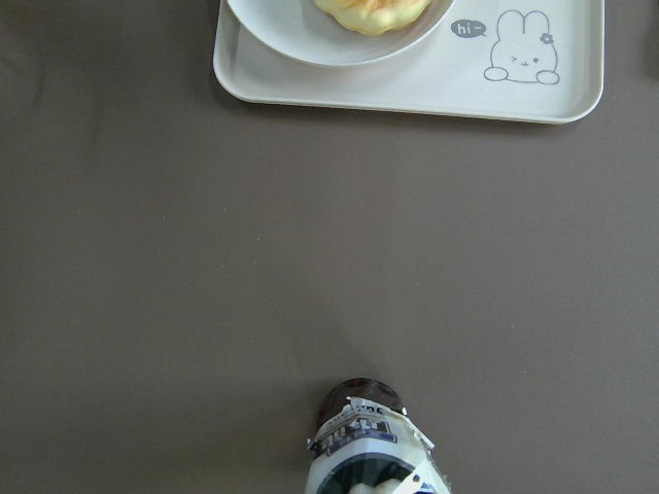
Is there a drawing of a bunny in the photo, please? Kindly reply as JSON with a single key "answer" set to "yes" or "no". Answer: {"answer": "yes"}
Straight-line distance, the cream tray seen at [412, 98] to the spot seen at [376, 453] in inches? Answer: They're about 11.1 in apart.
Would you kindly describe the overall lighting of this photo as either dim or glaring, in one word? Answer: Dim
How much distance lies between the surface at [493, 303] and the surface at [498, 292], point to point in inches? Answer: approx 0.3 in
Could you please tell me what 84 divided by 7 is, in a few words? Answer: It is 12.
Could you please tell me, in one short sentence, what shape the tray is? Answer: The tray looks rectangular with rounded corners.
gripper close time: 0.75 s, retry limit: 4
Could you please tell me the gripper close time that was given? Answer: 0.75 s
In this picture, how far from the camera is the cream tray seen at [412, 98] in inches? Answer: Estimated at 15.1 in.
